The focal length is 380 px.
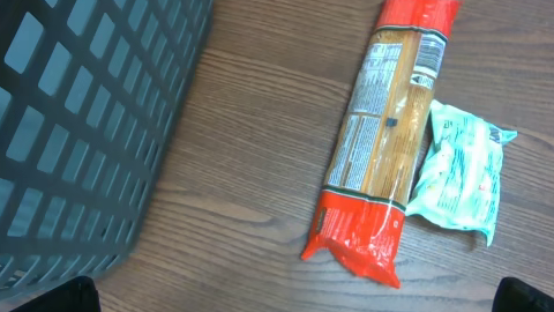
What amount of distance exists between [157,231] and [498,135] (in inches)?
13.45

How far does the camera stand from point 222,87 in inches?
16.44

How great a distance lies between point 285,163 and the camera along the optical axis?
0.384 m

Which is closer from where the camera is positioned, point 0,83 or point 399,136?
point 0,83

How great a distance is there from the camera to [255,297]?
347 mm

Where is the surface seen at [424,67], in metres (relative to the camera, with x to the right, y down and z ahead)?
(0.140, -0.084, 0.353)

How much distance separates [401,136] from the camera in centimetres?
34.2

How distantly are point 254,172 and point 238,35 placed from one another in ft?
0.544

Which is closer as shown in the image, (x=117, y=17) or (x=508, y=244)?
(x=117, y=17)

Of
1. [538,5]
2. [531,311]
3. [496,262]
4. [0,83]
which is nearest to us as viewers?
[531,311]

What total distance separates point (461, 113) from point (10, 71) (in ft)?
1.174

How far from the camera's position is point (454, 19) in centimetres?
41.9

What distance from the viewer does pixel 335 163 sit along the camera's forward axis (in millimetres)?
356

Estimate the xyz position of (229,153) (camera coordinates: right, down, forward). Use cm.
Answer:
(-4.9, -0.3, 39.3)

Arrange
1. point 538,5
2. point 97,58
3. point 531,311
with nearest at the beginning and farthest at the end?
point 531,311 → point 97,58 → point 538,5

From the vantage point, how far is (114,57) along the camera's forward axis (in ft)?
0.802

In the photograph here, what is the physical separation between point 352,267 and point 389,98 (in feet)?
0.526

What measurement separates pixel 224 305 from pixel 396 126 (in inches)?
9.09

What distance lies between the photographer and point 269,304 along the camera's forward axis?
0.344m

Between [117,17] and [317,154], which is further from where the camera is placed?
[317,154]

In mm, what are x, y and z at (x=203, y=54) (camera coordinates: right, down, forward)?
(-83, -115, 433)

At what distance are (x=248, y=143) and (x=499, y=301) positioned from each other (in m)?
0.324

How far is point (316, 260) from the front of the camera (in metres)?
0.351
